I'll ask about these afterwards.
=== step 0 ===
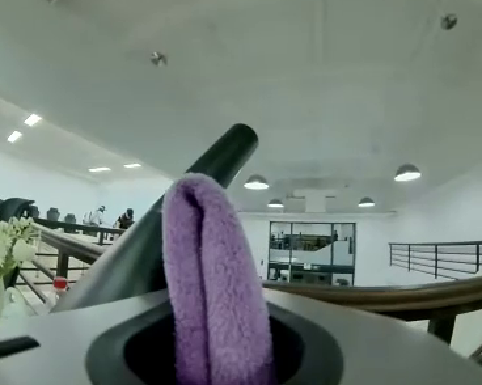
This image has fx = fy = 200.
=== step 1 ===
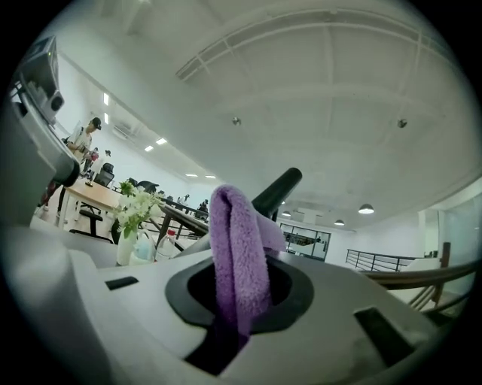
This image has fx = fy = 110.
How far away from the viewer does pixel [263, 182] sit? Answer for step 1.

5.02 m

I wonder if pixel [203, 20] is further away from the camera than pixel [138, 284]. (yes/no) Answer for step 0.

yes

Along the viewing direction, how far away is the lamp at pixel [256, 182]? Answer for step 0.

3.99 m

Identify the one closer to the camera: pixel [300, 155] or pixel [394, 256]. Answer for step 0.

pixel [300, 155]

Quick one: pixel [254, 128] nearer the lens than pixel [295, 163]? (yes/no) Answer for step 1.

yes

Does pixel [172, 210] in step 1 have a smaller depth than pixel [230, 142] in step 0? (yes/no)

no

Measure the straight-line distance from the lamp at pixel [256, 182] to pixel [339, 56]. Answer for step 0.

2.65 m

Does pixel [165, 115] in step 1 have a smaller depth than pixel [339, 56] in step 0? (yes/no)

yes

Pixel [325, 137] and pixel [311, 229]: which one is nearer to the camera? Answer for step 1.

pixel [325, 137]

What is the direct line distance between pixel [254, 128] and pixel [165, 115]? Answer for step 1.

2.19 m

